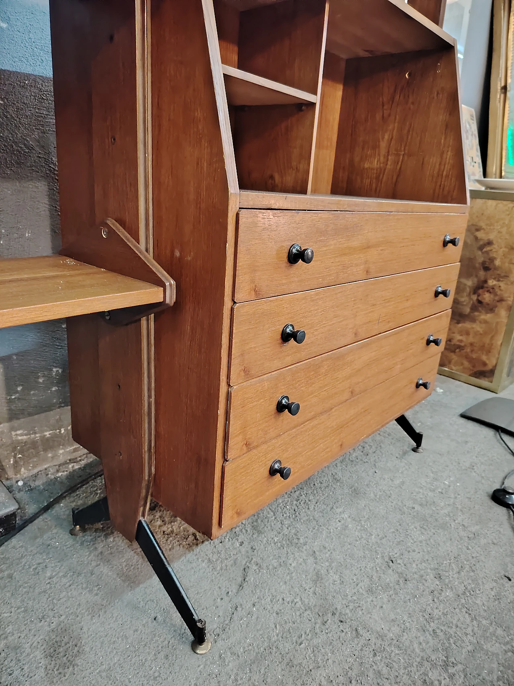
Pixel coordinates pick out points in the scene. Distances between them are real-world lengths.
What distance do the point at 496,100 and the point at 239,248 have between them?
257 cm

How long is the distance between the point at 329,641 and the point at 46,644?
23.4 inches

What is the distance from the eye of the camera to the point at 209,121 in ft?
2.35

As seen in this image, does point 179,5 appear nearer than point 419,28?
Yes

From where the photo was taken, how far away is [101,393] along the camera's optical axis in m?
1.02

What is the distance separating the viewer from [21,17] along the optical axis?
107cm

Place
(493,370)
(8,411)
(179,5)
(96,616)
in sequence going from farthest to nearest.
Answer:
1. (493,370)
2. (8,411)
3. (96,616)
4. (179,5)

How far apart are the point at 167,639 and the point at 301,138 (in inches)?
44.8

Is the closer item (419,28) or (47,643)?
(47,643)

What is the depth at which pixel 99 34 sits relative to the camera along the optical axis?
82 centimetres

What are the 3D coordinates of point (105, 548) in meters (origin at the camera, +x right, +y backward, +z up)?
(-0.39, -1.20, -0.53)

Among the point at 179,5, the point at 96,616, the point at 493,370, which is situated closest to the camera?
the point at 179,5

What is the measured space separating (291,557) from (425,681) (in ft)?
1.29

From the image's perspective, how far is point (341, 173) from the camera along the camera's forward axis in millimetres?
1558

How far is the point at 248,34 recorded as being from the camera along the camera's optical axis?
1.15 meters

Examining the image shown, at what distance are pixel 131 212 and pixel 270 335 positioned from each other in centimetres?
34

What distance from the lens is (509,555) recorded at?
129 cm

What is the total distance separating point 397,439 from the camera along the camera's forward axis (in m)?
1.84

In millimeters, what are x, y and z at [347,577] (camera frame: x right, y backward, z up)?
(231, -1176, -597)

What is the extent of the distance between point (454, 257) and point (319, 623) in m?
1.10

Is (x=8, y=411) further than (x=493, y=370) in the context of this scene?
No

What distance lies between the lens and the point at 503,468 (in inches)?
67.0

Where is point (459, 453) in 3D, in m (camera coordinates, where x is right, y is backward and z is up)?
(0.79, -1.79, -0.43)
